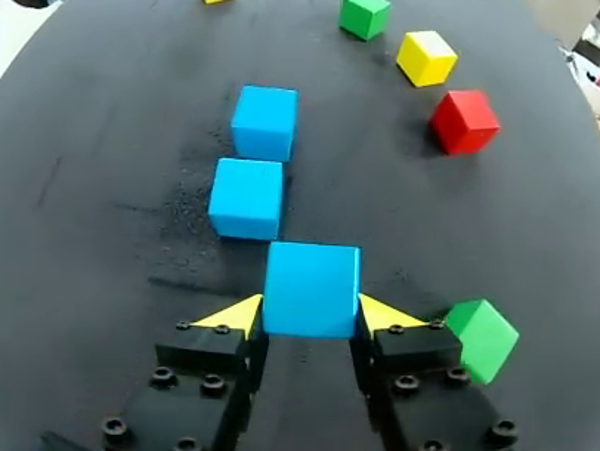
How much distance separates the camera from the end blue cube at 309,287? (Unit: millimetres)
I'd say 98 millimetres.
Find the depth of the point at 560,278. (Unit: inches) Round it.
About 6 inches from the camera.
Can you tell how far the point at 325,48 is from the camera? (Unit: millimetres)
214 millimetres, roughly.
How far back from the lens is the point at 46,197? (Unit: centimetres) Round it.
Close to 16 centimetres.
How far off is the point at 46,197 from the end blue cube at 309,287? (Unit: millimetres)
Around 188 millimetres.
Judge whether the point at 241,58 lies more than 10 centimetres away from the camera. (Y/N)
Y
